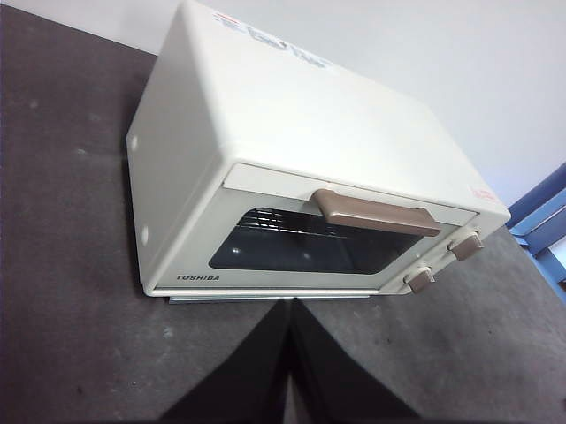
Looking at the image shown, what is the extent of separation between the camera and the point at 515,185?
1198mm

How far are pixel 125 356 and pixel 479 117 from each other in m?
0.91

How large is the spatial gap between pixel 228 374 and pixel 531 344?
0.79m

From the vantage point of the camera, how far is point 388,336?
0.53m

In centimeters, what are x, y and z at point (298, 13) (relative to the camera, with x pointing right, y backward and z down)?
(1.4, -66.7, -32.9)

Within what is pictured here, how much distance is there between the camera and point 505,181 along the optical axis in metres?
1.17

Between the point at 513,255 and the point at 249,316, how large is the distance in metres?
0.75

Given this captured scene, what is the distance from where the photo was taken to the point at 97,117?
0.51 meters

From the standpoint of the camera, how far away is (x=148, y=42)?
66.1 cm

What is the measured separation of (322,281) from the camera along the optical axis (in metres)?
0.45

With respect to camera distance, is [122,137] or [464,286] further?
[464,286]

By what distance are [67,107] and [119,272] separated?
9.49 inches

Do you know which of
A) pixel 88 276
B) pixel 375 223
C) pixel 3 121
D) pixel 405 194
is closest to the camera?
pixel 375 223

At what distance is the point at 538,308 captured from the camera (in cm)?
81.3

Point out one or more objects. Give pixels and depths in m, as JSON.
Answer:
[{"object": "beige handle", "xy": [376, 215], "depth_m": 0.315}, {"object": "oven", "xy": [292, 169], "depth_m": 0.273}]

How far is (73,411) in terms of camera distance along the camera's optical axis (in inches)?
11.64

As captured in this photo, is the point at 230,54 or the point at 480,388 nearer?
the point at 230,54

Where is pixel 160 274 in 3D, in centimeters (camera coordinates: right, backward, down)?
(-10.8, -33.7, 5.2)
